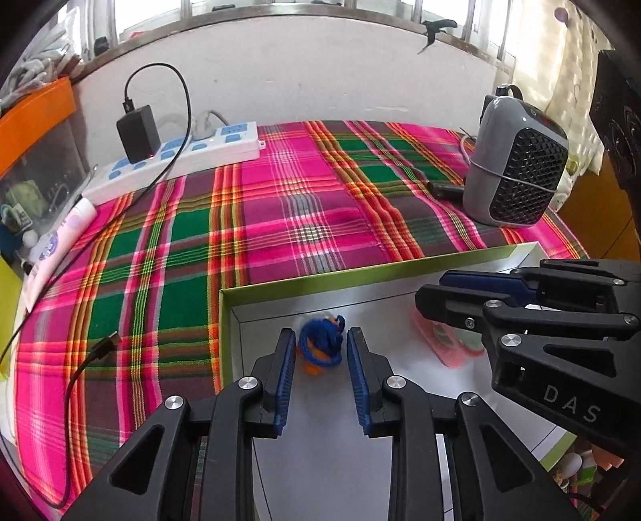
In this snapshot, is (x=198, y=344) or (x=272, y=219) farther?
(x=272, y=219)

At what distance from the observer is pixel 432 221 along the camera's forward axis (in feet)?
0.653

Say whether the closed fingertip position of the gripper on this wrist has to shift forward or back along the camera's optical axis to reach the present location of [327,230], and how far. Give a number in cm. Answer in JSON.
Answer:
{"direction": "forward", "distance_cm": 5.7}

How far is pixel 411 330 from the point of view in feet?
0.454

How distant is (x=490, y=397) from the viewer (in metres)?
0.112

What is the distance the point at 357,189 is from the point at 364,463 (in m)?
0.215

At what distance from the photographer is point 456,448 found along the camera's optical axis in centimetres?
5.2

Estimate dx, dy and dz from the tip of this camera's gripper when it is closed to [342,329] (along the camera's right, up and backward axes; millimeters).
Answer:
(12, 4, -1)

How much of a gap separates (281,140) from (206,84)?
19.4cm

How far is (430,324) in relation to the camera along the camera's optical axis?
135mm

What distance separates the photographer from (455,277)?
0.415 feet

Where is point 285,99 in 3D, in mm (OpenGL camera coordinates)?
(-60, 301, -352)

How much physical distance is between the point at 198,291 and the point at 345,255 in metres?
0.104

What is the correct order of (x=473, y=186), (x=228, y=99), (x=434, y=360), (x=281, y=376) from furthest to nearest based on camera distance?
(x=228, y=99)
(x=473, y=186)
(x=434, y=360)
(x=281, y=376)

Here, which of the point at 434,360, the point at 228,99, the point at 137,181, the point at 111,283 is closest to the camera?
the point at 434,360

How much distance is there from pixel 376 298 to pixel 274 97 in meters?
0.390

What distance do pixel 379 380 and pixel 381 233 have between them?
13.1 cm

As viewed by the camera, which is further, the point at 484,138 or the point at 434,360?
the point at 484,138

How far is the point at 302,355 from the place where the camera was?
123 millimetres

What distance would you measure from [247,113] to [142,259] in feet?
1.067

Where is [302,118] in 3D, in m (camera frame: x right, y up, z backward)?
(-0.033, 0.281, -0.385)

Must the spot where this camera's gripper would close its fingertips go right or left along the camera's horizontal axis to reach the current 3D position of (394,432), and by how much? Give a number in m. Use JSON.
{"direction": "right", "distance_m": 0.024}

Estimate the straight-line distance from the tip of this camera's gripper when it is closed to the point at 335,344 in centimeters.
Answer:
1.5

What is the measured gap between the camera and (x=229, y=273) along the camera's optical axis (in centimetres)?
15.9

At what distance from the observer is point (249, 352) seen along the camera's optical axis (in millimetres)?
127

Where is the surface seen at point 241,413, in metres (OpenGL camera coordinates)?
(-0.024, -0.043, -0.064)
